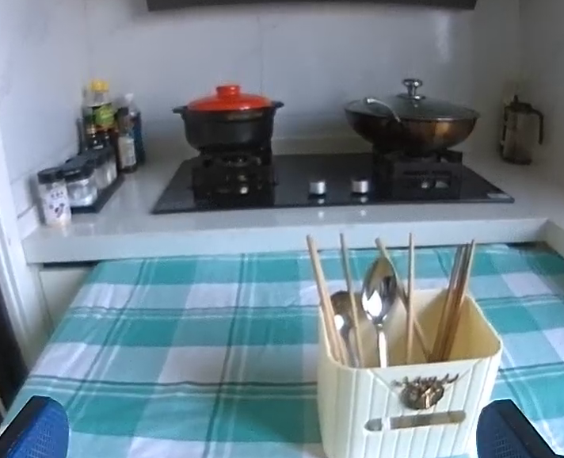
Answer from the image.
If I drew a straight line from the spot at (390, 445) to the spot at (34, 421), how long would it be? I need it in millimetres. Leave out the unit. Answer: 390
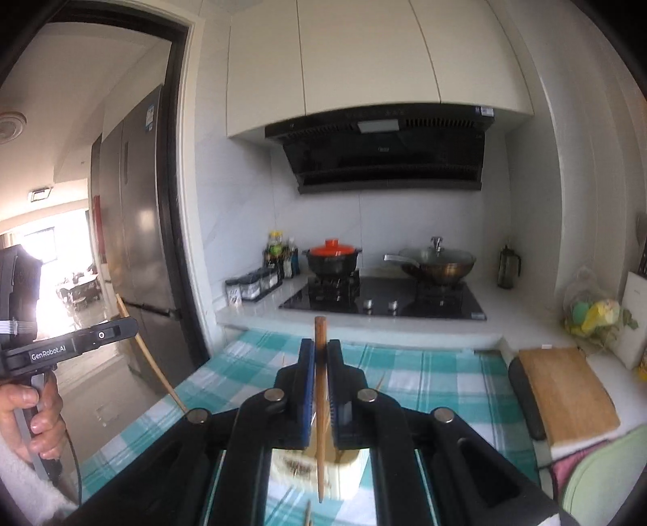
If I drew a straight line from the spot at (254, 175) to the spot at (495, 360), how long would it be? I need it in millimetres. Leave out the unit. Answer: 1258
